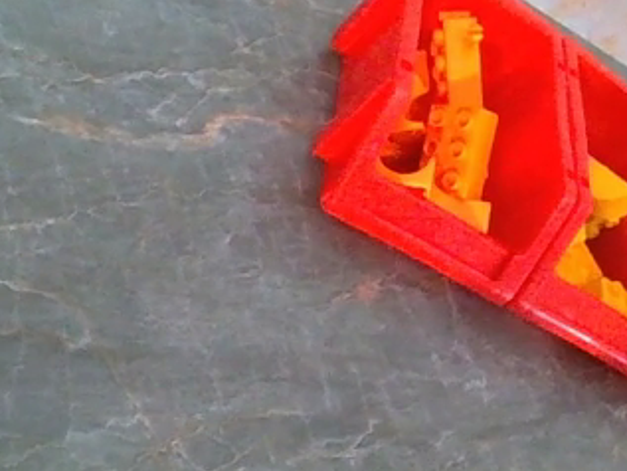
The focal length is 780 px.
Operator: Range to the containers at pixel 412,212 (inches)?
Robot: Roughly 15.3 inches
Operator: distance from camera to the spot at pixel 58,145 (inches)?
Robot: Roughly 13.3 inches
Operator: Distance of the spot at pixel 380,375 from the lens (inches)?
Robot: Roughly 15.0 inches
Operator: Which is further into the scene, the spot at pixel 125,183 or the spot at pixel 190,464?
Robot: The spot at pixel 125,183
